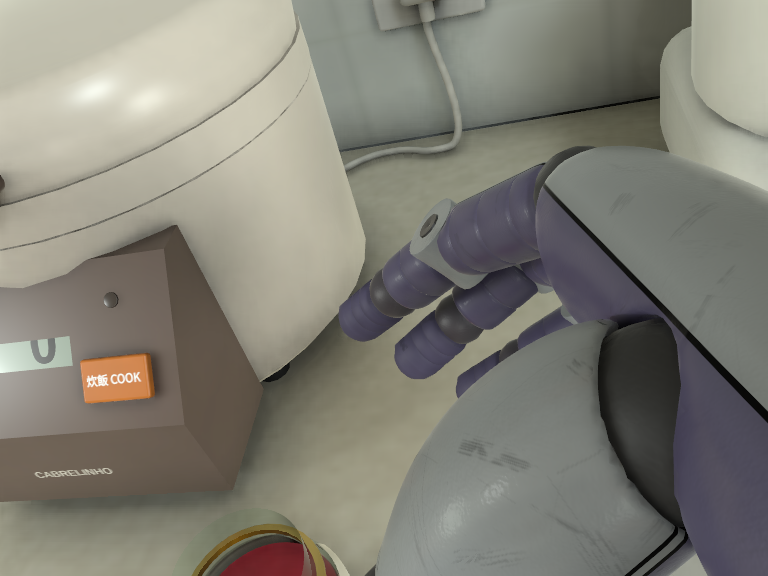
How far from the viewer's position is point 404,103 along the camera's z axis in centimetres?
60.1

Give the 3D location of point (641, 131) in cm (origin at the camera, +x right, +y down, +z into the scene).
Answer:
(19.6, -11.9, 53.9)

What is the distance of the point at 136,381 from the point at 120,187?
8.5 cm

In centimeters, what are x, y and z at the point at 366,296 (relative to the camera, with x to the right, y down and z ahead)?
(-0.5, 0.2, 20.4)

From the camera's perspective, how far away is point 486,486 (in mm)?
84

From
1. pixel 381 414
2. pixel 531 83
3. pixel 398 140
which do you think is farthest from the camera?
pixel 398 140

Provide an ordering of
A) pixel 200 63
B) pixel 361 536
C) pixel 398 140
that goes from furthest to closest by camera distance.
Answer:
pixel 398 140, pixel 361 536, pixel 200 63

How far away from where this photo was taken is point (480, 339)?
1.358 feet

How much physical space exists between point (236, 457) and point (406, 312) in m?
0.19

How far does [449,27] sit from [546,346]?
0.51 meters

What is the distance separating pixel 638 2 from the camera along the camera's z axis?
1.730 ft

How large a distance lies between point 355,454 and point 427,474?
288 mm

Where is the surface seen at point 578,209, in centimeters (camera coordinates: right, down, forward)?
(3.0, -1.2, 10.9)

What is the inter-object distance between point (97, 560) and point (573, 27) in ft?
1.58

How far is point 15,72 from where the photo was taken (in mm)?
296

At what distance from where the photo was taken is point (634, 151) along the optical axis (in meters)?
0.12

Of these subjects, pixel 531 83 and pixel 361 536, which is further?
pixel 531 83

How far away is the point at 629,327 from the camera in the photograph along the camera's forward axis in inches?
3.40

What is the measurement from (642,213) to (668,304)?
0.02m

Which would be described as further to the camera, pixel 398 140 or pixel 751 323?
pixel 398 140

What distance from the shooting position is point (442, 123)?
60.9 centimetres

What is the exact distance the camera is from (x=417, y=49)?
1.866ft

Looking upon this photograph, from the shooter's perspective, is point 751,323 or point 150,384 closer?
point 751,323
